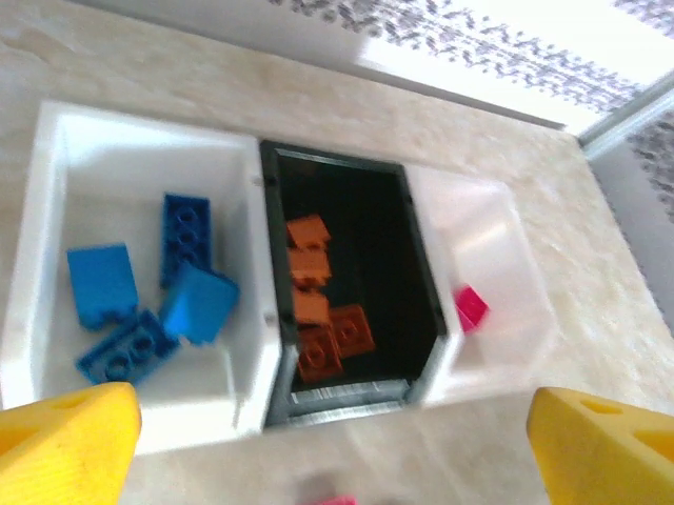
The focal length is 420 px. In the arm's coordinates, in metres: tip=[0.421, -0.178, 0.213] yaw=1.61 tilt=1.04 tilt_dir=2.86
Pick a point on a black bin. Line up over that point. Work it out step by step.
Black bin: at (369, 210)
Where the gripper would land: (176, 454)
Error right in the picture ≈ 0.114 m
Error up in the picture ≈ 0.186 m
Picture right, in the arm's axes = (cos(yaw), sin(yaw)) = (cos(1.61), sin(1.61)) = (-0.039, 0.999)
Picture up, in the arm's axes = (-sin(yaw), cos(yaw)) = (-0.999, -0.039)
Move = error right × picture right + error up × picture up = 0.114 × (-0.039, 0.999) + 0.186 × (-0.999, -0.039) = (-0.190, 0.107) m
Target = tip + move = (0.421, -0.178) + (-0.190, 0.107) = (0.231, -0.071) m
Distance to move = √((-0.190)² + 0.107²) = 0.218 m
Already lined up (within 0.02 m)? 0.218 ≥ 0.02, so no
